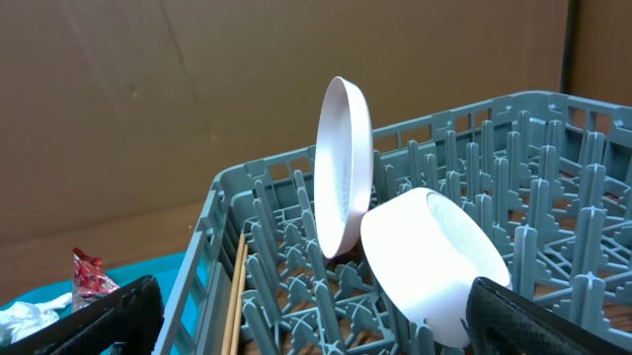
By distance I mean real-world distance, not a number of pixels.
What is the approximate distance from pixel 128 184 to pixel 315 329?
50.5cm

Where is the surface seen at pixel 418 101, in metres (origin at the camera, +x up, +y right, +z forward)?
(0.136, 0.190, 0.579)

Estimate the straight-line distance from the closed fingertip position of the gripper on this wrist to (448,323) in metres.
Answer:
0.135

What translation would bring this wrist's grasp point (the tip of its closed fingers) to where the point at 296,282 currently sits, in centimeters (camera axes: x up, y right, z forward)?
(-7.1, -1.6, 22.3)

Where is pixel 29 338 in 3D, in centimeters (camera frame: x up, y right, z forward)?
(-3.1, -5.4, 6.0)

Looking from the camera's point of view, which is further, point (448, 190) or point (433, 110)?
point (433, 110)

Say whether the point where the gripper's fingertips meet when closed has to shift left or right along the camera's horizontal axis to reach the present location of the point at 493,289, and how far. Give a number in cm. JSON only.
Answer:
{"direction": "right", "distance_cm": 4.7}

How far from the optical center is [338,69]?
1.798 ft

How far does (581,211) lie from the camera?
23.4 centimetres

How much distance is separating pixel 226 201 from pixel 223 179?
32 millimetres

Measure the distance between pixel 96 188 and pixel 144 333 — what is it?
0.653 m

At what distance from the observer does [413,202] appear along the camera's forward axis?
0.229m

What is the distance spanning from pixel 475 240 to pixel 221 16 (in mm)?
482

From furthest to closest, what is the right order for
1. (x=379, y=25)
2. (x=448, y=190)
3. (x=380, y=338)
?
(x=379, y=25) → (x=448, y=190) → (x=380, y=338)

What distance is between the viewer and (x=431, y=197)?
0.785 ft

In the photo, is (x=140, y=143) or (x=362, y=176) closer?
(x=362, y=176)

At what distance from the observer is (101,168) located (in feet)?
1.972

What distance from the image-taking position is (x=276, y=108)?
57.3 cm

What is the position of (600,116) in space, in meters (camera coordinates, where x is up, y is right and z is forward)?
(0.071, 0.341, 0.376)

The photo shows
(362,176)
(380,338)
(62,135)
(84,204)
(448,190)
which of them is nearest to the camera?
(362,176)

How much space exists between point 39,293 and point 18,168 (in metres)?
0.293

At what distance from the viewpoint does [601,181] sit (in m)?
0.279

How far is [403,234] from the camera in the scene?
0.700 feet

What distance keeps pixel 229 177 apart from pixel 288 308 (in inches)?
8.23

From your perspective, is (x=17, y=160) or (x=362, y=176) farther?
(x=17, y=160)

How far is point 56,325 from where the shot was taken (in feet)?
0.211

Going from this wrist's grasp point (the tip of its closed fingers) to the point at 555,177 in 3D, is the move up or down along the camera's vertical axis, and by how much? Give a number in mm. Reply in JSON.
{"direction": "up", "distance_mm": 34}
